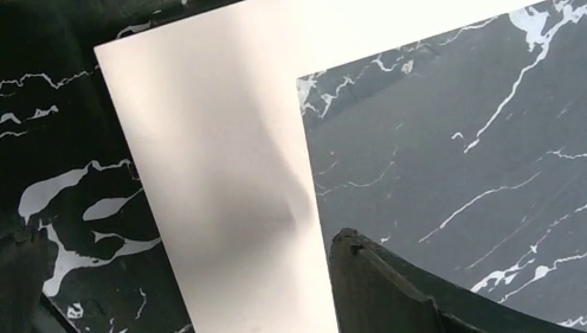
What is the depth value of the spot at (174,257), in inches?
About 6.1 in from the camera.
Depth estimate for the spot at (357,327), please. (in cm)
12.4 cm.
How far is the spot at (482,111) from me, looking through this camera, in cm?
Maybe 19.6 cm.
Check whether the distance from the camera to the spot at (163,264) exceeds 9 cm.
yep
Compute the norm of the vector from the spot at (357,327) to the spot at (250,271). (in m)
Around 0.052 m.
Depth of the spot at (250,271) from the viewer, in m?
Roughly 0.167 m from the viewpoint.
